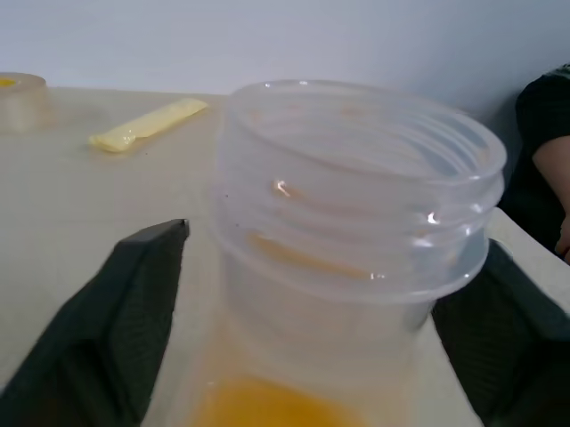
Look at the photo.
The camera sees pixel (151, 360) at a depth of 0.072m.
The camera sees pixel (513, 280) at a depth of 0.068m.
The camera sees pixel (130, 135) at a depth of 0.378m.
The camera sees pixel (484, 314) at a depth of 0.070m.
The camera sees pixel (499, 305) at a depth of 0.067m.
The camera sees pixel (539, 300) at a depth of 0.065m.
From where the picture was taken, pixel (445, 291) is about 0.075m away.
